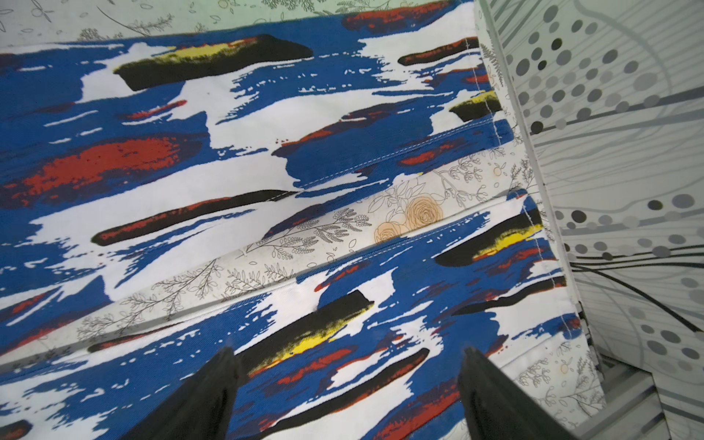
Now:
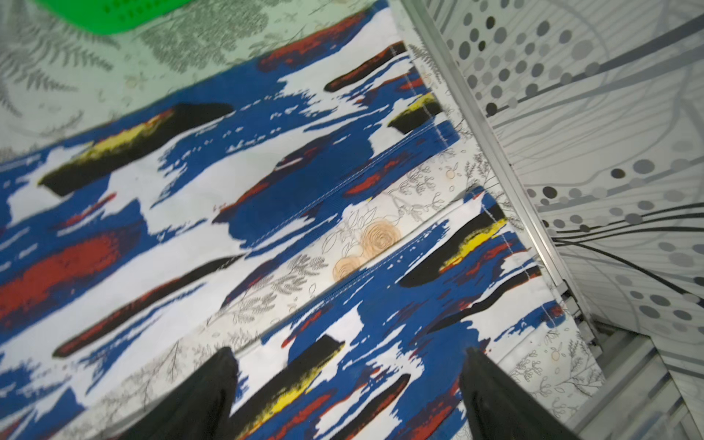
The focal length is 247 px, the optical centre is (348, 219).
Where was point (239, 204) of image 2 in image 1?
[301, 144]
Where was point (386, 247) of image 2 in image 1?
[428, 223]
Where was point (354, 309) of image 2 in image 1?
[389, 273]
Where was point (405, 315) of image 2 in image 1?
[435, 291]
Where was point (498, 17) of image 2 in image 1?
[565, 40]
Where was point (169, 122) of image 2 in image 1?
[251, 49]
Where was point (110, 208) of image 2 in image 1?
[177, 114]
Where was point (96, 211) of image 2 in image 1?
[163, 113]
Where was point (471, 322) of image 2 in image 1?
[494, 314]
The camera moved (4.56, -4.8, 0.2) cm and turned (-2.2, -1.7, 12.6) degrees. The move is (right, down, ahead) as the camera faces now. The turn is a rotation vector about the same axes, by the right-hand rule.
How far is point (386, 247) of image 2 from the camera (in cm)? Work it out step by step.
Same point in image 1: (428, 223)
Lens distortion: small
With the camera's turn undone = (428, 223) rotated by (2.2, 1.7, -12.6) degrees = (434, 195)
Parallax in y = 195 - 247 = -52 px
Pixels from centre = 195 - 219 = -24 px
Depth = (focal length * move down - pixels from centre * move ahead) / parallax = (247 * (-4.8) - (-24) * 0.2) / (-52) = (-1185.6 - (-4.8)) / (-52) = -1180.8 / (-52) = 22.7 cm
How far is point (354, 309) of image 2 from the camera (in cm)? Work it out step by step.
Same point in image 1: (389, 273)
Lens distortion: small
With the camera's turn undone = (389, 273) rotated by (2.2, 1.7, -12.6) degrees = (406, 253)
Parallax in y = 253 - 309 = -56 px
Pixels from centre = 253 - 219 = 34 px
Depth = (focal length * move down - pixels from centre * move ahead) / parallax = (247 * (-4.8) - 34 * 0.2) / (-56) = (-1185.6 - 6.8) / (-56) = -1192.4 / (-56) = 21.3 cm
